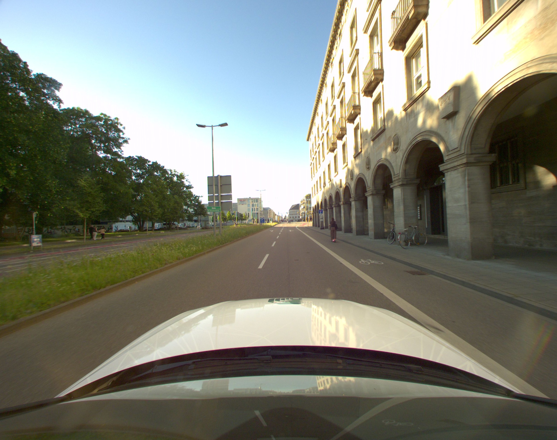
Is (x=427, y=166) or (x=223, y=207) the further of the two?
(x=223, y=207)

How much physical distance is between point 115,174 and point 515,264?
139 ft

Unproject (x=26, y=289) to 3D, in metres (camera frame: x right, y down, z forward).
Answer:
(-4.64, 1.27, 3.78)

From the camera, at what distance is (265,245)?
13337 mm

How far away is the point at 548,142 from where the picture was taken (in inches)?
285

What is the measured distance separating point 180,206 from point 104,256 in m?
35.6

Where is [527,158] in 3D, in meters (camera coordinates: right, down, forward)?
(9.28, -2.26, 7.90)

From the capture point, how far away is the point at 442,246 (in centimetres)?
914

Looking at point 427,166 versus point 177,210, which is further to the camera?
point 177,210

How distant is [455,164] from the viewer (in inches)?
273

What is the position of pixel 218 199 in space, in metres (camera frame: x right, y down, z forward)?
(-5.21, -1.53, 17.04)

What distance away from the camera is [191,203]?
167 feet

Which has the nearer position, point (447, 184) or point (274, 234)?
point (447, 184)

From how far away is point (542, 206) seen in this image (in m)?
7.52

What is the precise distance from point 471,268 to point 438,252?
257 centimetres

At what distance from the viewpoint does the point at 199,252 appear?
9687mm

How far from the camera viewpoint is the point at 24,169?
20.2 metres

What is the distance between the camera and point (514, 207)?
845 centimetres

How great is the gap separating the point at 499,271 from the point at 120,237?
122 feet

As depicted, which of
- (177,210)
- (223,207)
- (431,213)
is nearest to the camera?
(431,213)

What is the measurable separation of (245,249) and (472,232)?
9.42 m

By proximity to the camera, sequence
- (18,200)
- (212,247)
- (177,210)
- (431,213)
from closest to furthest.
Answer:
(212,247)
(431,213)
(18,200)
(177,210)

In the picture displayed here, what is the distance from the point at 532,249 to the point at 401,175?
525cm
